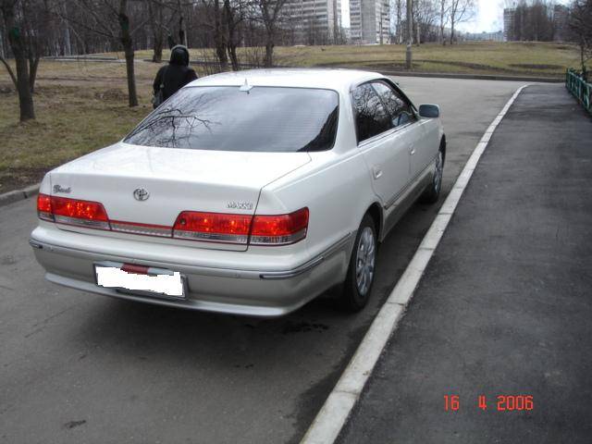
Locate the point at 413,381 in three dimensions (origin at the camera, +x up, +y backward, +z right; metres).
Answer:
(-0.86, -3.36, 0.63)

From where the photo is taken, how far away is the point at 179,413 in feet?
10.3

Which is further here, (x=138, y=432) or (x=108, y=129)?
(x=108, y=129)

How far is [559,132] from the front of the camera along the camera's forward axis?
1312cm

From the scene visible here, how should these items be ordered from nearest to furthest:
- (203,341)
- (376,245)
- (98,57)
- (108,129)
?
(203,341)
(376,245)
(108,129)
(98,57)

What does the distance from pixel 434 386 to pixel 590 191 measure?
17.5ft

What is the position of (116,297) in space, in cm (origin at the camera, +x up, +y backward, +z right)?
(-45, -368, -106)

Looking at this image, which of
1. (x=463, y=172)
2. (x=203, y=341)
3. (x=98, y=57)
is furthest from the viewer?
(x=98, y=57)

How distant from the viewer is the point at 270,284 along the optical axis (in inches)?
130

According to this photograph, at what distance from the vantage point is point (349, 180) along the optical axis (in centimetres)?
396

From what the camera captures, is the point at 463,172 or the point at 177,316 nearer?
the point at 177,316

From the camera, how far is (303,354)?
147 inches

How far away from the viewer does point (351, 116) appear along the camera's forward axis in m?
4.35

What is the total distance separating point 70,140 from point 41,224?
8784 mm

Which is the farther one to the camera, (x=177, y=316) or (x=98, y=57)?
(x=98, y=57)

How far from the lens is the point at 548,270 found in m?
4.99

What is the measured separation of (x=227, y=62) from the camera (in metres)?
17.8

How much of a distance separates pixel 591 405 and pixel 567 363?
43 centimetres

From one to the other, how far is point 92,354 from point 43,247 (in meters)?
0.73

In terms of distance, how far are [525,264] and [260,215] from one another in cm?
284

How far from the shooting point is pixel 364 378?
11.1ft

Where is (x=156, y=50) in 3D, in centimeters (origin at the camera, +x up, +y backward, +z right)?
(1137, -4128, -922)

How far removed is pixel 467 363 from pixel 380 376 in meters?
0.52
